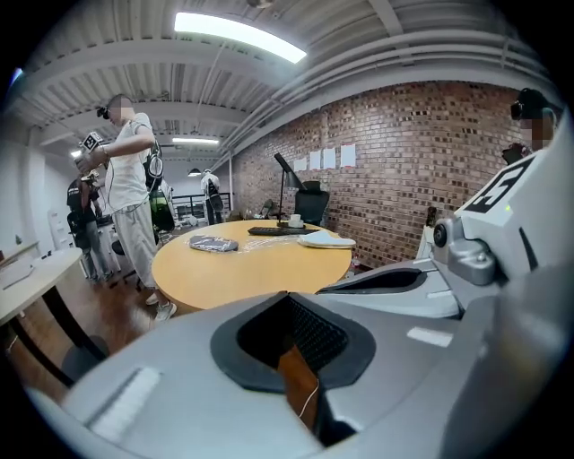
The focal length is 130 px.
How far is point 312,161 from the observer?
2.062 m

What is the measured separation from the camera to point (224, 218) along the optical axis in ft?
13.713

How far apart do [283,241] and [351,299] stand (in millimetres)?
601

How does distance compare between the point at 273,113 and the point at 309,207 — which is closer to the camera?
the point at 309,207

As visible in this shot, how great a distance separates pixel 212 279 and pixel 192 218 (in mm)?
4611

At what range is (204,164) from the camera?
4.661m

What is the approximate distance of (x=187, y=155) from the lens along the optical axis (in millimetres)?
4105

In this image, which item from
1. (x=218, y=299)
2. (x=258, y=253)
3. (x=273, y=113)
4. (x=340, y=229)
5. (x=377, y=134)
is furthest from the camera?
(x=273, y=113)

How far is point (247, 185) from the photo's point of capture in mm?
3948

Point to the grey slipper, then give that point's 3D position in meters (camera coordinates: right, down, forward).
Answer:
[213,244], at (-0.330, 0.072, 0.573)

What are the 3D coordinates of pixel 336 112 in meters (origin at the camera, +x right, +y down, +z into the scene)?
(0.730, -1.685, 1.537)

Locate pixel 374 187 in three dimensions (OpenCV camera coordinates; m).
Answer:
(1.070, -0.497, 1.441)

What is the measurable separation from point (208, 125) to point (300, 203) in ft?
12.020

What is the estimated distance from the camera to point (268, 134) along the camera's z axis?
2811 mm

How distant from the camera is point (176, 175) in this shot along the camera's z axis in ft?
13.455

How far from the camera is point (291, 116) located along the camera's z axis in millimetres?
2200

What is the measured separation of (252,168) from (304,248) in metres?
3.636

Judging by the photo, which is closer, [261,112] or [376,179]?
[376,179]
